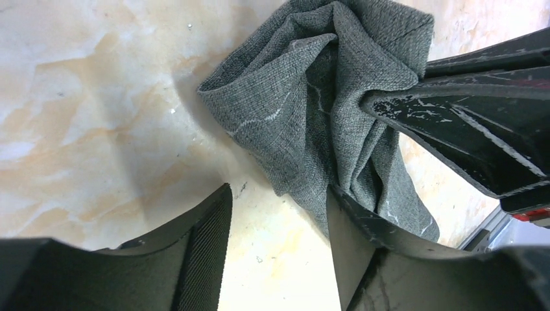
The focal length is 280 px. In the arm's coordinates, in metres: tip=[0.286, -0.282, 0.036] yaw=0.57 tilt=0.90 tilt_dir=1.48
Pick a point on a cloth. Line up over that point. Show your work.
Cloth: at (333, 50)
Spot straight below the gripper: (276, 190)
Error right in the picture ~ 0.020 m
Error up in the picture ~ 0.072 m
Picture right, in the arm's axes = (cos(yaw), sin(yaw)) = (cos(0.57), sin(0.57)) = (0.842, 0.540)
Picture up, in the arm's axes = (-sin(yaw), cos(yaw)) = (-0.540, 0.842)
Move = error right * picture right + error up * picture up = 0.020 * (0.842, 0.540) + 0.072 * (-0.540, 0.842) = (-0.022, 0.071) m
Target = tip + move = (0.286, -0.282) + (-0.022, 0.071) = (0.264, -0.211) m
Distance to move = sqrt((-0.022)**2 + 0.071**2) = 0.074 m
Lined up already (within 0.02 m)? 0.074 >= 0.02, so no
